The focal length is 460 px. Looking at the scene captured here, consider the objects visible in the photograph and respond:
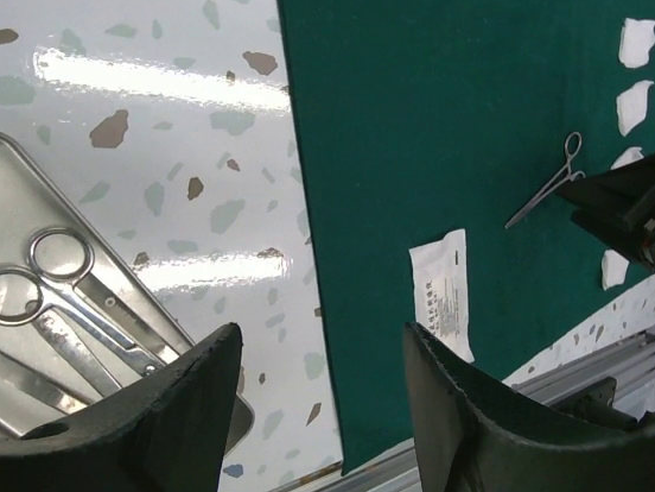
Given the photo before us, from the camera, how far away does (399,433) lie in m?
0.39

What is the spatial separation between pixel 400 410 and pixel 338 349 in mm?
98

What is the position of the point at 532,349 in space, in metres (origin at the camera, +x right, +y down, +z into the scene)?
(0.224, 0.114, 0.493)

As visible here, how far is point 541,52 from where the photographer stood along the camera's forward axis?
1.324ft

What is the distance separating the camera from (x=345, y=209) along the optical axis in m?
0.31

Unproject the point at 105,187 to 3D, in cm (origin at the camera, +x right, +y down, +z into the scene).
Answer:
(-10.7, -2.8, 22.7)

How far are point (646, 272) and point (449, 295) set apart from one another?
436 mm

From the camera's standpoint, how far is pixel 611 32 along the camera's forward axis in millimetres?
466

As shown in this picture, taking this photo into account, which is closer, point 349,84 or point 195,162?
point 195,162

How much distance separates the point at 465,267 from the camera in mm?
392

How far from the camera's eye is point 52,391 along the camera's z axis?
0.23m

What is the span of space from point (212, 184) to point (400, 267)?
16.0cm

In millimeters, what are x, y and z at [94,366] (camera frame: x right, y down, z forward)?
(-119, 61, 239)

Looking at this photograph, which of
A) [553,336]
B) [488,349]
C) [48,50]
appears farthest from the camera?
[553,336]

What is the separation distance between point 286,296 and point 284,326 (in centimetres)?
2.0

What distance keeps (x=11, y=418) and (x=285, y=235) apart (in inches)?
6.54

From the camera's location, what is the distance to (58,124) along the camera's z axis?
0.21 m

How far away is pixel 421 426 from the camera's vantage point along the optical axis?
0.374ft

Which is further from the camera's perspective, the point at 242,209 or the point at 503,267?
the point at 503,267

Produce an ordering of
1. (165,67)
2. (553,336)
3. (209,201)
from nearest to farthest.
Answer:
(165,67) < (209,201) < (553,336)

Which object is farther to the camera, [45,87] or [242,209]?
[242,209]

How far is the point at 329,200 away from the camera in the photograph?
0.30m

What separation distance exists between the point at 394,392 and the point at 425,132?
20.8 centimetres
